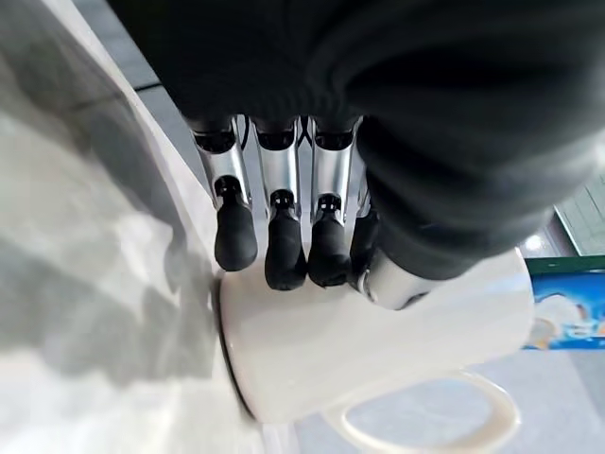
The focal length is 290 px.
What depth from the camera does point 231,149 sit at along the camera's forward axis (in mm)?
118

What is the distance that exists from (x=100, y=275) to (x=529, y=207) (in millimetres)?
98

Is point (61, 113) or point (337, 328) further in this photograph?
point (337, 328)

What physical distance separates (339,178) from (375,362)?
0.094 meters

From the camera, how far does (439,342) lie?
147 millimetres

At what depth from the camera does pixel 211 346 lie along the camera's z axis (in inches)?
5.20

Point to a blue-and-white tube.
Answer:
(567,306)

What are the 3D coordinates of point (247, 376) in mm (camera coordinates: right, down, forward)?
(-29, 65, 143)

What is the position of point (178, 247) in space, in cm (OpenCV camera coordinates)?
(-5.8, 0.1, 13.0)

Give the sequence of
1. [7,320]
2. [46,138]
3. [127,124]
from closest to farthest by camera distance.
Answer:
[7,320]
[46,138]
[127,124]

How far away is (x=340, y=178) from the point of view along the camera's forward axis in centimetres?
12.5

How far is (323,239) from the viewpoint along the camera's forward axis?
0.411ft

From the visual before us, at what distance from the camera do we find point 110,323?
72mm

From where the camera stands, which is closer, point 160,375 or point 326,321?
point 160,375

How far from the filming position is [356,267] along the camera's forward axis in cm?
11.6

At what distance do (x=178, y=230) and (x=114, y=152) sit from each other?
4.5cm

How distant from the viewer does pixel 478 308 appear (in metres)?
0.145

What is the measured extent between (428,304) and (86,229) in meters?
0.143
